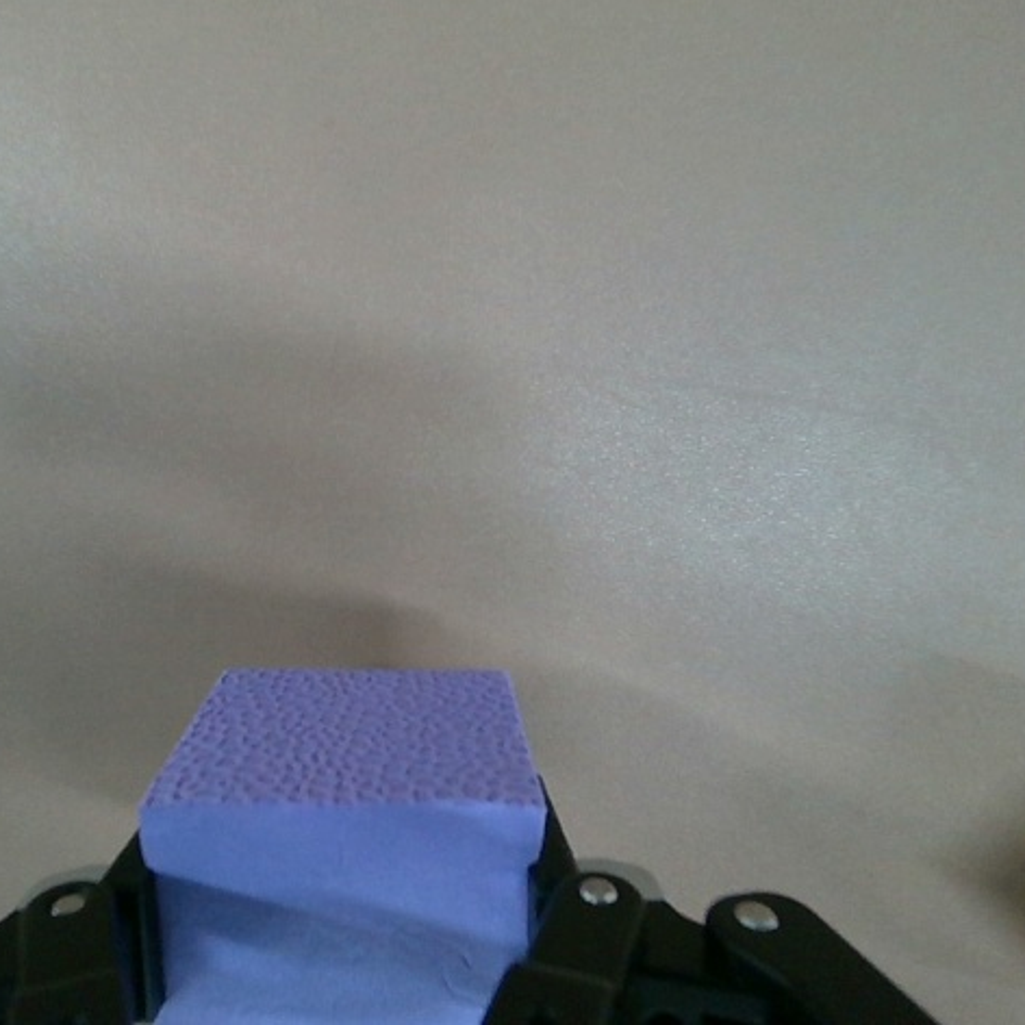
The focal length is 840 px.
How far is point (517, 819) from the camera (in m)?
0.12
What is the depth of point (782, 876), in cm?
22.7
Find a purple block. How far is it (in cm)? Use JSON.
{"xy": [346, 819], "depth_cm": 12.2}
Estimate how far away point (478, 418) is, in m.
0.22
